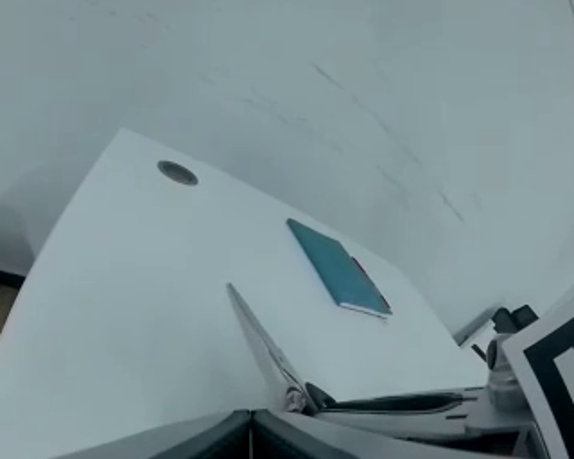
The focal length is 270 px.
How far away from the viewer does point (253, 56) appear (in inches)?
24.28

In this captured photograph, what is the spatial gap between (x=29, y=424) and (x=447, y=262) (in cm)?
159.9

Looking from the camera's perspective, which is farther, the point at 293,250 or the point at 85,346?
the point at 293,250

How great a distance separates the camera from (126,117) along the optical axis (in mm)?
581

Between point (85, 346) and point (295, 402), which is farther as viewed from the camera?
point (295, 402)

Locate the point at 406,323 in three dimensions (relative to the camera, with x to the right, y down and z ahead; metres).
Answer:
(0.244, 0.181, 0.508)

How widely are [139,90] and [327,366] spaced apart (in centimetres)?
68.4

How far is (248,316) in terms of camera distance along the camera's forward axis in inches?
9.23

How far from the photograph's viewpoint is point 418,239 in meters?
1.167

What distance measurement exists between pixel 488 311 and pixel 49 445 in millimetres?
2657

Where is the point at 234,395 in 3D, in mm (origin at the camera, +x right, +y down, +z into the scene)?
(-34, 111, 157)

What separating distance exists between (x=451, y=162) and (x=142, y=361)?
1155 millimetres

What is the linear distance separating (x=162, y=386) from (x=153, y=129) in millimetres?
652

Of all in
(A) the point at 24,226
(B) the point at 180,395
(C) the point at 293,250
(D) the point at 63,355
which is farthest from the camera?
(A) the point at 24,226

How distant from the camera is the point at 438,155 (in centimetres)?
94.5

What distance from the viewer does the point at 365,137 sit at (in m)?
0.826

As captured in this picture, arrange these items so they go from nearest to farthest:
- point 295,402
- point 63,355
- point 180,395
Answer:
point 63,355
point 180,395
point 295,402

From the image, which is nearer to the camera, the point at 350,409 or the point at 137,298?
the point at 350,409

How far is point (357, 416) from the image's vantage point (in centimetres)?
13.2

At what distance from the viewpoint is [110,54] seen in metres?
0.498

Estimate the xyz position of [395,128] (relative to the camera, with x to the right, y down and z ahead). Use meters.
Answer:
(0.343, -0.324, 0.841)

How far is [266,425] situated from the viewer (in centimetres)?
8.3

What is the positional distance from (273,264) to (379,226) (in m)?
0.793
